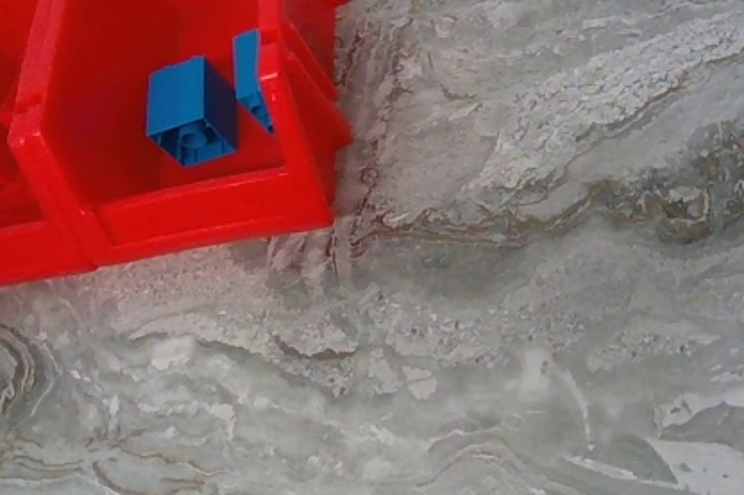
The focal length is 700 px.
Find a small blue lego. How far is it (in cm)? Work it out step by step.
Pixel: (190, 118)
Endpoints: (192, 58), (192, 165)
Apparent span = 165 - 58 = 107 px
Physical span ≈ 5.2 cm
Depth = focal length · physical span / apparent span = 700 · 5.2 / 107 = 34.0 cm
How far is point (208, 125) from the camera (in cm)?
34.0
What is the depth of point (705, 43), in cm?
29.6
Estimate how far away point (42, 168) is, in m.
0.298
